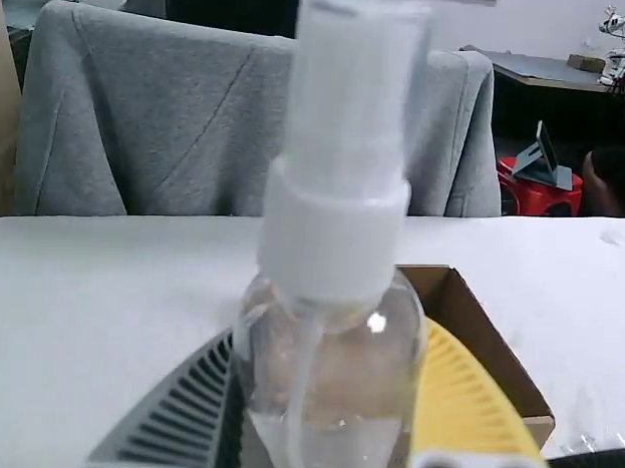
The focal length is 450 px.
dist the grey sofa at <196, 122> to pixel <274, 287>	37.8 cm
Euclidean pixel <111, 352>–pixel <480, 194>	45.4 cm
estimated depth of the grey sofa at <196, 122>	46.5 cm
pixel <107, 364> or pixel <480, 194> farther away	pixel <480, 194>
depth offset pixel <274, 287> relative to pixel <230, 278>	-29.2 cm
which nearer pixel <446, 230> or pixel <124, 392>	pixel <124, 392>
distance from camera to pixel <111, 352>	33.7 cm
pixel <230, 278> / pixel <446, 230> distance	26.5 cm
